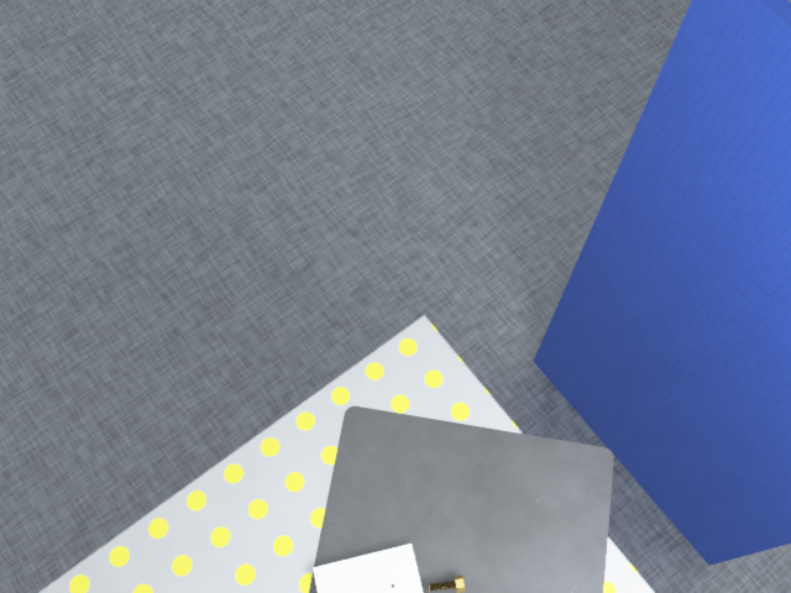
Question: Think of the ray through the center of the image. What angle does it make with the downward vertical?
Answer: About 22 deg.

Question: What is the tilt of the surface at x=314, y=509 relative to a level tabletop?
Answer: About 0 deg.

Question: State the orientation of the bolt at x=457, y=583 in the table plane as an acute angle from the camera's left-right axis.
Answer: About 6 deg.

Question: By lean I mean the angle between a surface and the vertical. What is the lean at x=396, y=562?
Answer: About 90 deg.

